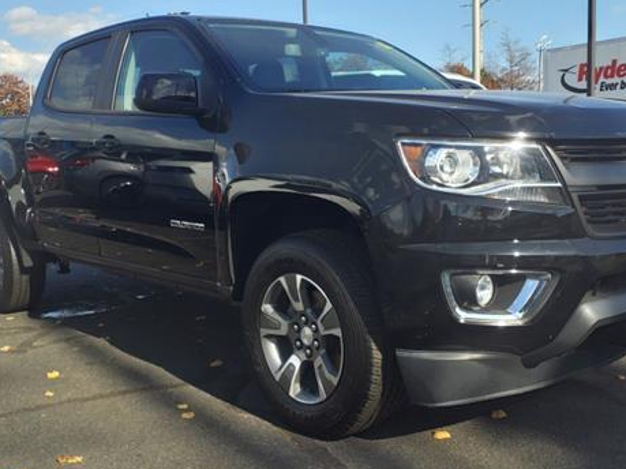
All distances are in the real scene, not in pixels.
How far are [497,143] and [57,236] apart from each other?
3296mm

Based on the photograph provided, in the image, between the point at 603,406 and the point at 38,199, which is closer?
the point at 603,406

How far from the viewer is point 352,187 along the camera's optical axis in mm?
2863

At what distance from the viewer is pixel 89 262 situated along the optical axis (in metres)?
4.73

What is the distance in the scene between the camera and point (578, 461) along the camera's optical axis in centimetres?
296

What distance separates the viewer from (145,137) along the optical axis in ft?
13.0

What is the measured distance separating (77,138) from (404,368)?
8.97ft

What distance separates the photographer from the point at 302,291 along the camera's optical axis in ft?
10.5

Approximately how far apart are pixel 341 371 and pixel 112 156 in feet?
6.53

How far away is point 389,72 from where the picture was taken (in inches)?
170

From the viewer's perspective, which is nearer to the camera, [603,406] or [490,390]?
[490,390]

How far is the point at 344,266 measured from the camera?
2981 mm

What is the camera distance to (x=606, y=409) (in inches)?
136

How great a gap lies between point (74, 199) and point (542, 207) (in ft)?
9.95

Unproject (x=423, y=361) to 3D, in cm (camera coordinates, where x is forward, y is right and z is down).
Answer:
(273, 41, 47)

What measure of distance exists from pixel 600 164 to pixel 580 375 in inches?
60.7

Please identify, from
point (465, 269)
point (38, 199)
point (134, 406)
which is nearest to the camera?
point (465, 269)

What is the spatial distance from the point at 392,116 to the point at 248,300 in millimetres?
1145

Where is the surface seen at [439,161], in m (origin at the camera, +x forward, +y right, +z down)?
(2.69, 0.46, -0.27)

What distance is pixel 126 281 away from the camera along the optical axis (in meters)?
7.18

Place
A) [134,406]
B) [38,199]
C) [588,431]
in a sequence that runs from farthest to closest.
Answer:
[38,199], [134,406], [588,431]

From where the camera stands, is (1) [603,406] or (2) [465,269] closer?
(2) [465,269]

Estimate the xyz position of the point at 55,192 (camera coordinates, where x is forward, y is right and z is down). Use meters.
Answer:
(4.83, -1.67, -0.27)
